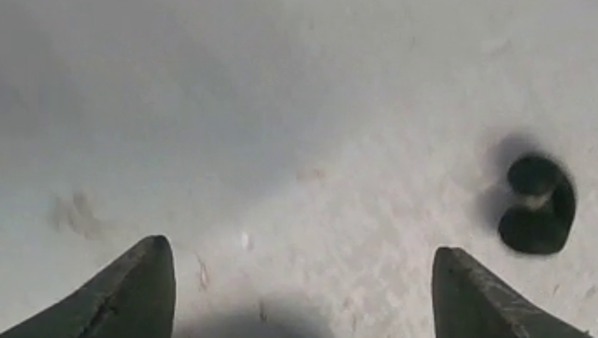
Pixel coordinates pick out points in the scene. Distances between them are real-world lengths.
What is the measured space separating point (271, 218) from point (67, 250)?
0.159 feet

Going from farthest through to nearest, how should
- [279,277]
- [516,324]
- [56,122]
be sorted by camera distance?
1. [279,277]
2. [56,122]
3. [516,324]

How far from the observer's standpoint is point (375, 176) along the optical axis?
0.188 metres

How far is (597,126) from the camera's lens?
0.198 metres

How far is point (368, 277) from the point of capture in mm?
194

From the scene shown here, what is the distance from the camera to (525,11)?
0.612 feet

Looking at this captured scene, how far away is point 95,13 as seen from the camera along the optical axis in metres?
0.165

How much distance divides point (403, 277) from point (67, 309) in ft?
0.350

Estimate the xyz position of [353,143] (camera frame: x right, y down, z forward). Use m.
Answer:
(0.013, -0.006, 0.184)

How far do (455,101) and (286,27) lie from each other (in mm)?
47

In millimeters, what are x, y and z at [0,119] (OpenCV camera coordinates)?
(-66, -11, 165)

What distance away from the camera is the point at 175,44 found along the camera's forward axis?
17.0 centimetres

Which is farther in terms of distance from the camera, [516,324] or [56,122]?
[56,122]

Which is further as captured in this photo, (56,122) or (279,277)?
(279,277)

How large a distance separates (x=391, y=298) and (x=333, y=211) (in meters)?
0.029

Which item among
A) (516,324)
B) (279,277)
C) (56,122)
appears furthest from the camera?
(279,277)

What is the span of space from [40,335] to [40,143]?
0.079 meters

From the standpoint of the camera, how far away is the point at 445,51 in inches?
7.25

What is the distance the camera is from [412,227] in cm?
19.3

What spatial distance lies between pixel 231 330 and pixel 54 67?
0.076 meters

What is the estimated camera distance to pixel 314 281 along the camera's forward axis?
191 millimetres

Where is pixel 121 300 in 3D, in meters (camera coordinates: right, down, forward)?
(-0.027, 0.020, 0.116)
